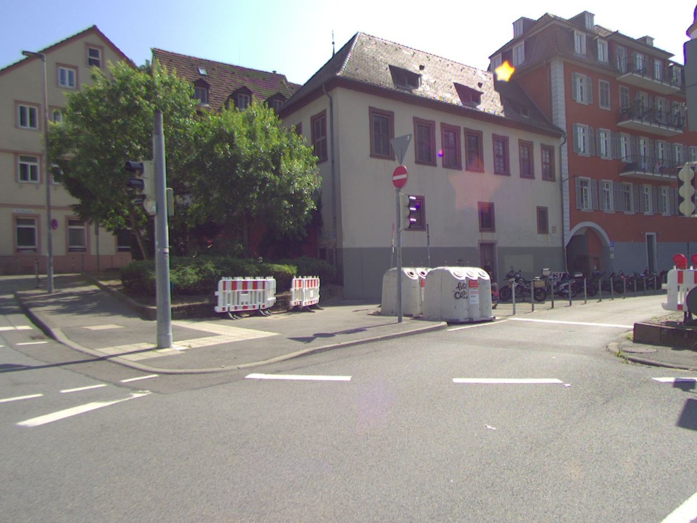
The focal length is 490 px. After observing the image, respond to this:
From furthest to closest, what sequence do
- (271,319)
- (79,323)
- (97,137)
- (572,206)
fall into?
(572,206), (97,137), (271,319), (79,323)

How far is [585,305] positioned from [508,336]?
33.4 feet

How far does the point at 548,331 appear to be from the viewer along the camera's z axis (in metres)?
11.3

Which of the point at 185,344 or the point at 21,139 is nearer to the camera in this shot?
the point at 185,344

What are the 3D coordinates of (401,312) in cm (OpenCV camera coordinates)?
(168, 152, 1526)

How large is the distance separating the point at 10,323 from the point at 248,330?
17.9ft

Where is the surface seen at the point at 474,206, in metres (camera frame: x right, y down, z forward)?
(7.06, -2.93, 27.12)

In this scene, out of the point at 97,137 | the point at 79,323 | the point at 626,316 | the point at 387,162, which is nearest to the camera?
the point at 79,323

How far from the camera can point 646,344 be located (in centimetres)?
901

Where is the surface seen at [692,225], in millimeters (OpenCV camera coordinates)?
(29402, -2955, 39943)

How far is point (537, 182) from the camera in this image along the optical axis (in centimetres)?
3056

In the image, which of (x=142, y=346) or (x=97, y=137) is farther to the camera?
(x=97, y=137)

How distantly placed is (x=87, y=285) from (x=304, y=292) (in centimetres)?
806

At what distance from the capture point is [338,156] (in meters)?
22.4

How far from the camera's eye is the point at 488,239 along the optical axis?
90.8 feet

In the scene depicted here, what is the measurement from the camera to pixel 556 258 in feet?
103

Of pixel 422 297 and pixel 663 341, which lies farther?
pixel 422 297

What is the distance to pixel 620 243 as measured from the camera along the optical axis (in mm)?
34850

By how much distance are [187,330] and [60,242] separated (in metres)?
22.6

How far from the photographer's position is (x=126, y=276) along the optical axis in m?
15.5

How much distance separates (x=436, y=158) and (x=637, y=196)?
20397 mm

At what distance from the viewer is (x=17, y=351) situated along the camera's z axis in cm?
877

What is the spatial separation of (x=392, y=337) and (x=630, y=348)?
455 cm
